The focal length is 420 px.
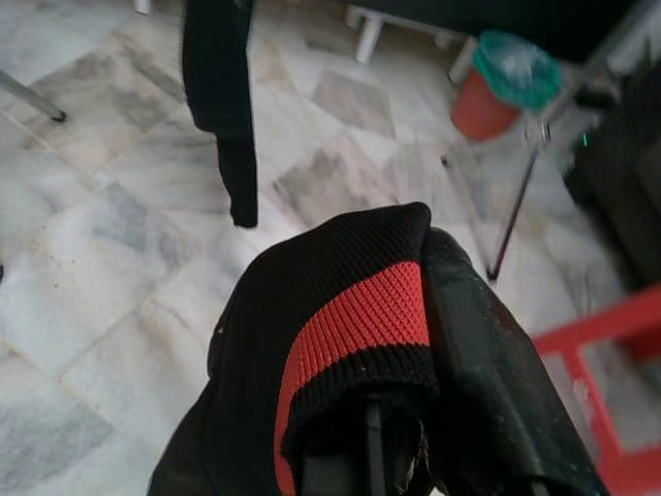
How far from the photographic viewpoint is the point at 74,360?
2.334ft

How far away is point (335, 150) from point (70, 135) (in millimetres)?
653

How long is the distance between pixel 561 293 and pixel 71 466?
3.662 feet

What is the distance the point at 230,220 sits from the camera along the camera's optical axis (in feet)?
3.108

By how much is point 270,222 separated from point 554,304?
742 mm

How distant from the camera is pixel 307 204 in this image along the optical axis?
1.033 metres

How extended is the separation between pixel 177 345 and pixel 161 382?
0.069 metres

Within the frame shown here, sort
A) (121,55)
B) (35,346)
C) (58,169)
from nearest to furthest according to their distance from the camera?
(35,346) → (58,169) → (121,55)

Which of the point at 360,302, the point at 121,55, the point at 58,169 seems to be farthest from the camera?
the point at 121,55

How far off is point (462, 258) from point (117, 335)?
807 mm

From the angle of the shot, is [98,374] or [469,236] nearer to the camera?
[98,374]

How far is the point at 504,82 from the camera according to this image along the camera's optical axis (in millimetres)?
1165

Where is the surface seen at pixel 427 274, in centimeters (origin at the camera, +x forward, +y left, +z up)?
(7.0, -1.6, -0.5)

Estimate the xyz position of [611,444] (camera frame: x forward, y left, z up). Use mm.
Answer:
(764, -515, -373)

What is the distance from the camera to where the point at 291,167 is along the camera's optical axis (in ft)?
3.593

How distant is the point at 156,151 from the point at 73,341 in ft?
1.573

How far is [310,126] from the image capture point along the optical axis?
121.5 centimetres

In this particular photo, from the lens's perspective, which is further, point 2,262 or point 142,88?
point 142,88

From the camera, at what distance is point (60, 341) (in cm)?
72.1

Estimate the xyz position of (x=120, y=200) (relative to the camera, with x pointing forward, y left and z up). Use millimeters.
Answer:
(901, 457, 89)

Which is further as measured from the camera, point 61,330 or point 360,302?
point 61,330

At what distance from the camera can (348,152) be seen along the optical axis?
3.904 feet

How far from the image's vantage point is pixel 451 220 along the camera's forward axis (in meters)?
1.138
